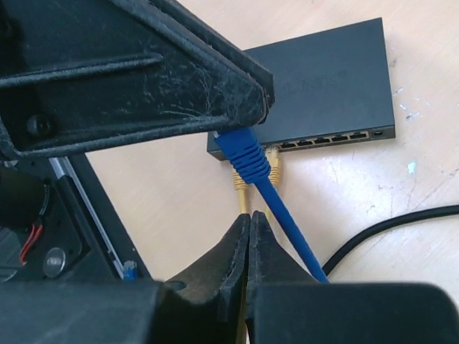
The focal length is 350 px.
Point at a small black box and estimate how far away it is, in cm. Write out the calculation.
Pixel: (320, 73)
Edges: (313, 33), (327, 146)
Span in the image = sqrt((327 - 313)^2 + (146 - 33)^2) = 114 px
Real span ≈ 10.1 cm
Distance from the camera = focal length * real span / span in the image = 350 * 10.1 / 114 = 31.0 cm
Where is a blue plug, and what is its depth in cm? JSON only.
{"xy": [243, 150], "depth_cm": 12.1}
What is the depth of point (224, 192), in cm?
31.4
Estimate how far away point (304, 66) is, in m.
0.295
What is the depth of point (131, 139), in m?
0.113
